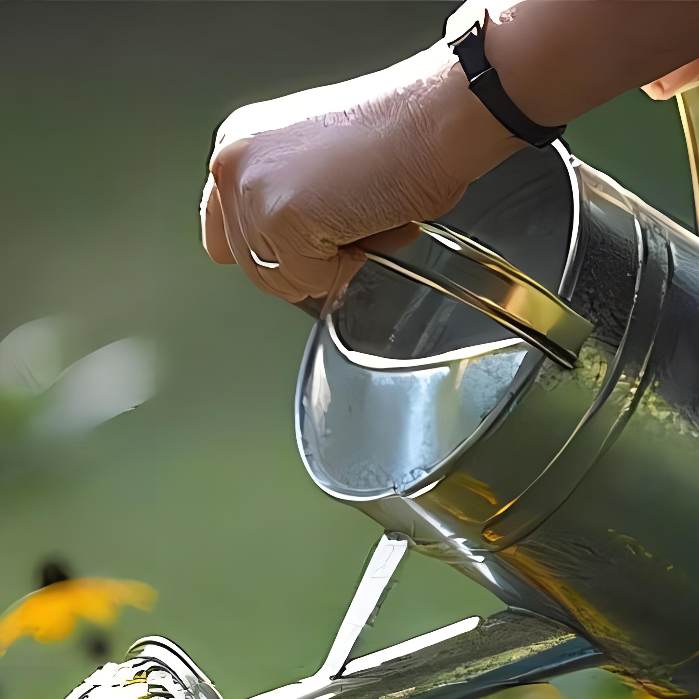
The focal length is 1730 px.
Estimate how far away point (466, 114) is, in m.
0.62
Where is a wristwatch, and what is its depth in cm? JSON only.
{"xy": [496, 92], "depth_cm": 61.4}
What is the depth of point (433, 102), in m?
0.62
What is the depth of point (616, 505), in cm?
68.9
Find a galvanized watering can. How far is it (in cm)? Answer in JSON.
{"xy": [581, 449], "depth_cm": 67.3}
